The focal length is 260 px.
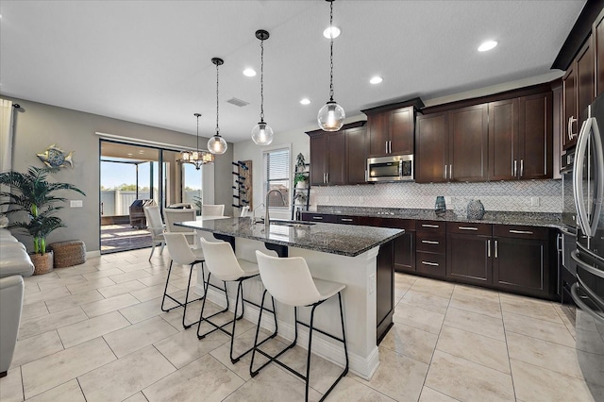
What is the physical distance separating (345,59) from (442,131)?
6.19ft

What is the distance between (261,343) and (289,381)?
0.41m

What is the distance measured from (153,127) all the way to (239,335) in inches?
214

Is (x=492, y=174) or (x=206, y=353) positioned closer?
(x=206, y=353)

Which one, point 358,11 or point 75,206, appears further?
point 75,206

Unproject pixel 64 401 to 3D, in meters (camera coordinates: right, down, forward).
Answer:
(-1.42, 1.20, 1.53)

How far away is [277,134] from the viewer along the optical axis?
21.2 ft

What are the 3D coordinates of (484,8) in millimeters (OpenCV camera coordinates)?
(1529, -1616, 2143)

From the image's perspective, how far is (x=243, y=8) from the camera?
7.10ft

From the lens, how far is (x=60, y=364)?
187 cm

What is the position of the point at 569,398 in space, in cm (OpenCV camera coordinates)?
(162, 120, 155)

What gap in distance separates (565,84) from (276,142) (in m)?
5.07

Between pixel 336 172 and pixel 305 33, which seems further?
pixel 336 172

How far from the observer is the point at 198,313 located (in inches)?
105

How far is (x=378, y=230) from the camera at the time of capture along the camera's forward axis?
7.54ft

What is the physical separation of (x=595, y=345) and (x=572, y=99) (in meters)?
2.37

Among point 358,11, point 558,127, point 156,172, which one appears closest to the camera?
point 358,11

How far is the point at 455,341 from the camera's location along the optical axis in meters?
2.16

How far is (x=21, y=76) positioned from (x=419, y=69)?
5219 millimetres

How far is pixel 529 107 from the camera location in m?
3.21

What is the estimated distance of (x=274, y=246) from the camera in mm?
2141

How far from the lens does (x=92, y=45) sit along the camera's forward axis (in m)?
2.71

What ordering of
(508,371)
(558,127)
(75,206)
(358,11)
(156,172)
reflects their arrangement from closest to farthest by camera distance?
(508,371)
(358,11)
(558,127)
(75,206)
(156,172)
